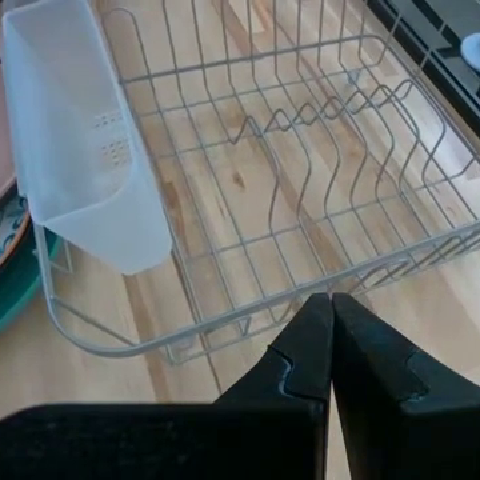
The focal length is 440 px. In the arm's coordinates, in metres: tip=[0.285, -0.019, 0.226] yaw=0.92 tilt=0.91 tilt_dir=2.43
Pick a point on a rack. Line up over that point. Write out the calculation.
Rack: pixel (334, 192)
Going straight down, the gripper lands at: (291, 433)
Error right in the picture ≈ 0.039 m
Error up in the picture ≈ 0.222 m
Picture right, in the arm's axes = (cos(yaw), sin(yaw)) = (cos(0.92), sin(0.92)) = (0.606, 0.796)
Picture up, in the arm's axes = (-sin(yaw), cos(yaw)) = (-0.796, 0.606)
Move = error right × picture right + error up × picture up = 0.039 × (0.606, 0.796) + 0.222 × (-0.796, 0.606) = (-0.153, 0.166) m
Goal = tip + move = (0.285, -0.019) + (-0.153, 0.166) = (0.132, 0.147) m
Length of the move = √((-0.153)² + 0.166²) = 0.226 m
Lined up to begin with (within 0.02 m)? 0.226 ≥ 0.02, so no
